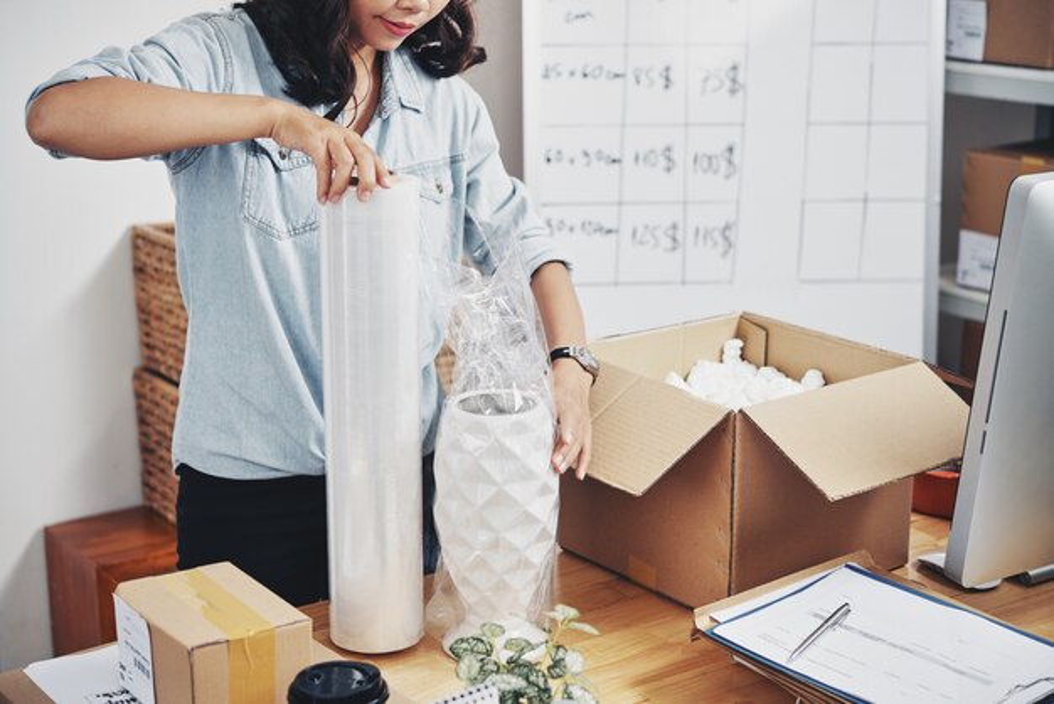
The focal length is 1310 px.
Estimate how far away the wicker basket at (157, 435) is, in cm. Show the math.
Edges: (154, 373), (154, 511)
Physical size across the view ≈ 27.2 cm
Size in pixels = 511 - 373 = 138 px
Depth = focal length * physical size / size in pixels = 1310 * 27.2 / 138 = 258.2 cm
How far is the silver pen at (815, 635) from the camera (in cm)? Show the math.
Edges: (788, 660), (850, 604)
Physical size across the view ≈ 8.6 cm
Size in pixels = sqrt((850 - 788)^2 + (660 - 604)^2) = 84 px
Depth = focal length * physical size / size in pixels = 1310 * 8.6 / 84 = 134.1 cm
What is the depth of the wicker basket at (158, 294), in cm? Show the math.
Edges: (153, 223), (166, 379)
Physical size across the view ≈ 30.0 cm
Size in pixels = sqrt((166 - 153)^2 + (379 - 223)^2) = 157 px
Depth = focal length * physical size / size in pixels = 1310 * 30.0 / 157 = 250.3 cm
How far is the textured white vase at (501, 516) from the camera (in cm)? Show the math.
Edges: (482, 392), (471, 633)
Physical size across the view ≈ 24.2 cm
Size in pixels = sqrt((482 - 471)^2 + (633 - 392)^2) = 241 px
Depth = focal length * physical size / size in pixels = 1310 * 24.2 / 241 = 131.5 cm
